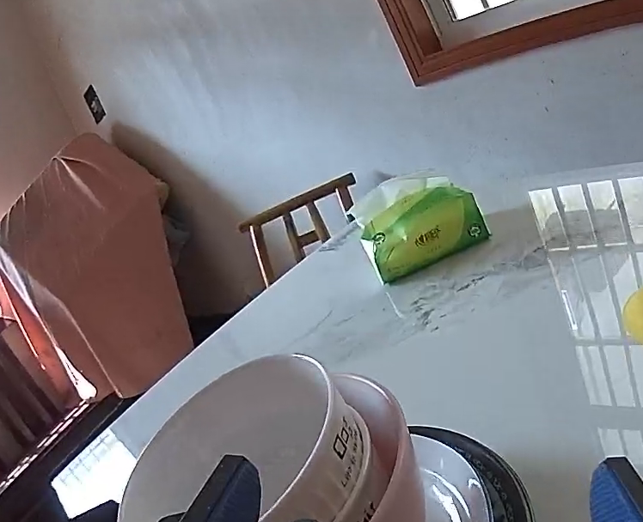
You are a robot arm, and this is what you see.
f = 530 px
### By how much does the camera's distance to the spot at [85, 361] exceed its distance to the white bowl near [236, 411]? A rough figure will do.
Roughly 192cm.

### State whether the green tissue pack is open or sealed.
open, with tissue sticking out

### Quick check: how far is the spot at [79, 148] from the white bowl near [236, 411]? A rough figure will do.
About 258cm.

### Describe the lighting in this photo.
Daylight from a window lights the room unevenly, leaving reflections on the tabletop and shadows on the left.

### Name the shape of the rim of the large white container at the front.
round

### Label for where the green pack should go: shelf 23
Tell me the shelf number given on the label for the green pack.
The green pack should go on shelf 23.

